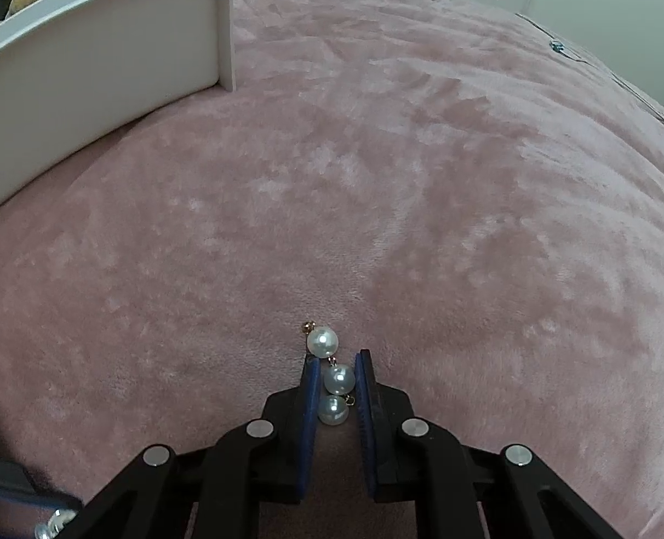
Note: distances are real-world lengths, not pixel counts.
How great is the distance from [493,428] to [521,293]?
6.0 cm

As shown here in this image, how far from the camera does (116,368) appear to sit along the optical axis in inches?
4.24

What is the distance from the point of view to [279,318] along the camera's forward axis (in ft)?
0.406

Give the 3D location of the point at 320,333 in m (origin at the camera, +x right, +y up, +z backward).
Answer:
(-0.004, -0.022, -0.117)

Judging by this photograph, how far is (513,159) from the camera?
17.8 cm

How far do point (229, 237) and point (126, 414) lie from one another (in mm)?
85

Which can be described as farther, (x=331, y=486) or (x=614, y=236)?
(x=614, y=236)

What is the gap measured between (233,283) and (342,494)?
88 millimetres

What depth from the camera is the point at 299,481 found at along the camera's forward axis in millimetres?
63

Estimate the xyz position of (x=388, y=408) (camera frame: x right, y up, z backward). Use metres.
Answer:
(0.015, -0.038, -0.086)

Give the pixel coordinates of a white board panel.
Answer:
(65, 95)

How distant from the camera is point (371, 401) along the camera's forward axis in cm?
8.7

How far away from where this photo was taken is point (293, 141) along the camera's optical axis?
173 mm

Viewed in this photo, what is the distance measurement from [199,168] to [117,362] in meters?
0.103

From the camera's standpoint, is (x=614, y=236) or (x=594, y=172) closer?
(x=614, y=236)

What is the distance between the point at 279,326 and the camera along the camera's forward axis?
12.2cm

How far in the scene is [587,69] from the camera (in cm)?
30.3

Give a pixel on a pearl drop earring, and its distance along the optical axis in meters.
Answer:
[333,377], 0.111 meters

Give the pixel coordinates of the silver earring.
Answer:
[57,523]

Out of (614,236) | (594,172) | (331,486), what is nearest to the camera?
(331,486)
